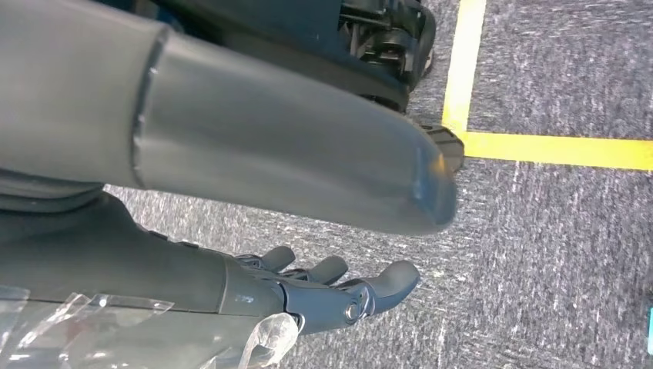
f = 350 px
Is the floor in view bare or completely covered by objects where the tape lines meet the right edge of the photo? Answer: Bare
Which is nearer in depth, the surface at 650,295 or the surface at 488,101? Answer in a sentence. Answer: When the surface at 650,295 and the surface at 488,101 are compared by distance to the camera, the closer is the surface at 650,295.
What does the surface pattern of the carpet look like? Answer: Speckled, light and dark grey
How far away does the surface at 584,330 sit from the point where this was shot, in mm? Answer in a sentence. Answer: The surface at 584,330 lies at roughly 136mm from the camera.
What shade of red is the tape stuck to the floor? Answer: It's yellow, not red.
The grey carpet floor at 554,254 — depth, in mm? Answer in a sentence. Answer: The camera's distance to the grey carpet floor at 554,254 comes out to 144mm.
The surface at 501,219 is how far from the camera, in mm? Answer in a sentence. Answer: The depth of the surface at 501,219 is 155mm.
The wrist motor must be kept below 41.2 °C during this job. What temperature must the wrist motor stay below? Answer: The wrist motor must stay below 41.2 °C.
